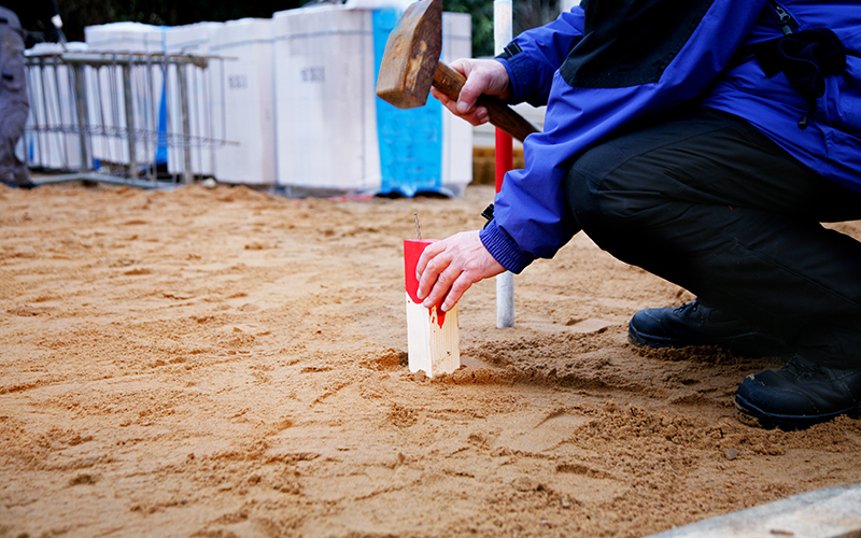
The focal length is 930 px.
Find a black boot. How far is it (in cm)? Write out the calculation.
Position in the image: (701, 330)
Edge pixels: (630, 322), (791, 350)
Size in pixels = √((791 - 630)² + (350 - 322)²) = 163 px
Real size ≈ 28.7 cm
Distance = focal length × real size / size in pixels = 930 × 28.7 / 163 = 163.7 cm
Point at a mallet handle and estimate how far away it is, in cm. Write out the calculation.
Position in the image: (489, 102)
Edge pixels: (436, 71), (531, 133)
Size in pixels = √((531 - 436)² + (133 - 71)²) = 113 px
Real size ≈ 19.7 cm
Distance = focal length × real size / size in pixels = 930 × 19.7 / 113 = 162.1 cm
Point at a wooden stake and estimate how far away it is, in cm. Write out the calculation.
Position in the image: (428, 323)
Edge pixels: (408, 239), (440, 373)
Size in pixels = √((440 - 408)² + (373 - 239)²) = 138 px
Real size ≈ 21.9 cm
Distance = focal length × real size / size in pixels = 930 × 21.9 / 138 = 147.6 cm
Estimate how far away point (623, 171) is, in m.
1.311
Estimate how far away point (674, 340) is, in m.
1.638
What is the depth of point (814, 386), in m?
1.344
